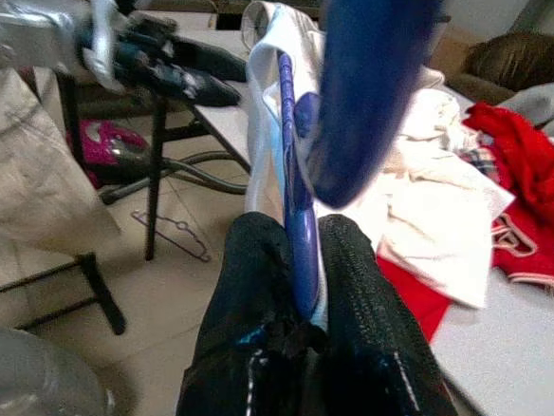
[request] Could you tell me how far apart the surface at (398, 170) and the surface at (199, 46) really are?
[reply] 275 millimetres.
[request] Could you tell me how far apart the surface at (445, 367) and the surface at (45, 14) really are?
[reply] 468 millimetres.
[request] Could you tell me how far apart the surface at (493, 175) and the surface at (88, 250) really are?
[reply] 812 millimetres.
[request] From where this photo was taken, how far away is the surface at (398, 170)?
[reply] 464 millimetres.
[request] Determine whether the surface at (45, 14) or the surface at (493, 175) is closer to the camera.
[reply] The surface at (45, 14).
